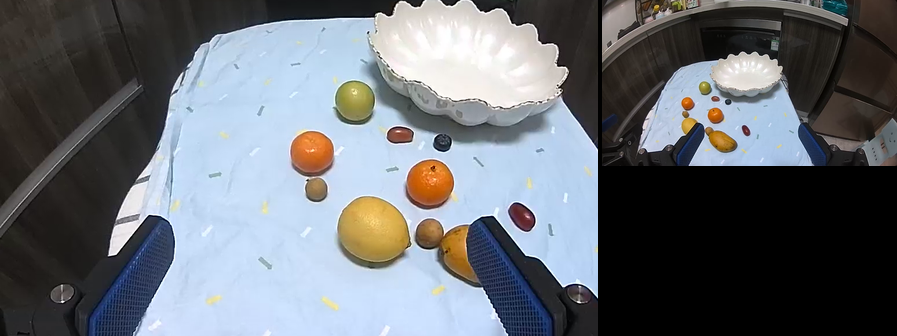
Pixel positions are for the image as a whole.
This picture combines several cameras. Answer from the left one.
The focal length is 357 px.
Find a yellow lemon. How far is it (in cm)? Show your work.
Position in the image: (373, 229)
Endpoints: (348, 256), (397, 207)
Size in pixels = √((397 - 348)² + (256 - 207)²) = 69 px
Actual size ≈ 5.7 cm
Distance from the camera = focal length × actual size / size in pixels = 357 × 5.7 / 69 = 29.5 cm
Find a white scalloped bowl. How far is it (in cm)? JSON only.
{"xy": [469, 63], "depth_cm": 52.1}
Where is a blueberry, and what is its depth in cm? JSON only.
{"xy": [442, 141], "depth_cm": 39.6}
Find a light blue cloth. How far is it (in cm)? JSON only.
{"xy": [295, 331], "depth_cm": 24.9}
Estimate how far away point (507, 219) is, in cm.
31.7
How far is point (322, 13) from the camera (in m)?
0.845
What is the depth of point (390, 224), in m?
0.276
